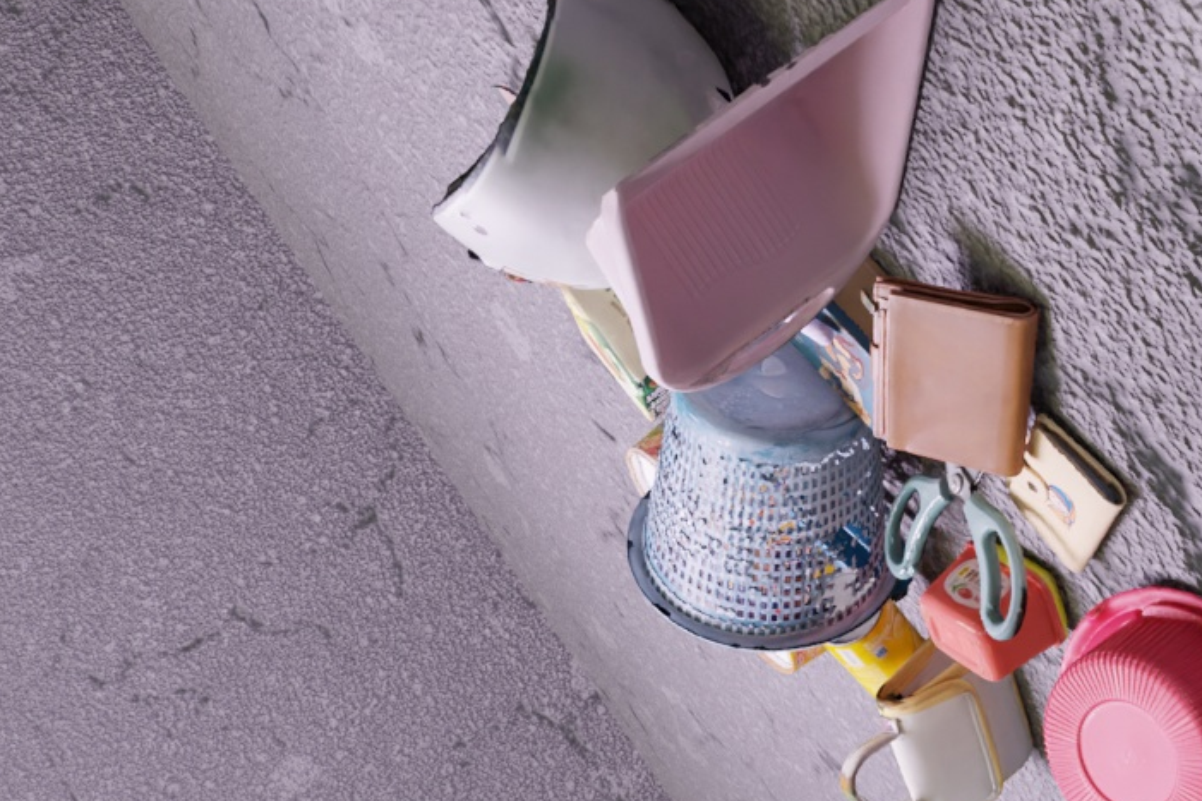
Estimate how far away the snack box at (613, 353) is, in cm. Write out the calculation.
Edges: (586, 289), (652, 420)
Physical size parallel to the image plane ~ 13.3 cm
Apparent size = sqrt((652 - 586)**2 + (420 - 289)**2) = 147 px
Focal length ~ 1570 px
Depth = focal length * physical size / apparent size = 1570 * 13.3 / 147 = 142.0 cm
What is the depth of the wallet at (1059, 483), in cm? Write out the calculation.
Edges: (1031, 421), (1127, 505)
Physical size parallel to the image plane ~ 8.5 cm
Apparent size = sqrt((1127 - 1031)**2 + (505 - 421)**2) = 128 px
Depth = focal length * physical size / apparent size = 1570 * 8.5 / 128 = 104.3 cm
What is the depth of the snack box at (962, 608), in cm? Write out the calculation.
Edges: (934, 644), (1050, 571)
Physical size parallel to the image plane ~ 10.3 cm
Apparent size = sqrt((1050 - 934)**2 + (644 - 571)**2) = 137 px
Depth = focal length * physical size / apparent size = 1570 * 10.3 / 137 = 118.0 cm
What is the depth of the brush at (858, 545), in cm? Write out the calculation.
Edges: (913, 484), (853, 567)
Physical size parallel to the image plane ~ 8.9 cm
Apparent size = sqrt((913 - 853)**2 + (567 - 484)**2) = 102 px
Depth = focal length * physical size / apparent size = 1570 * 8.9 / 102 = 137.0 cm
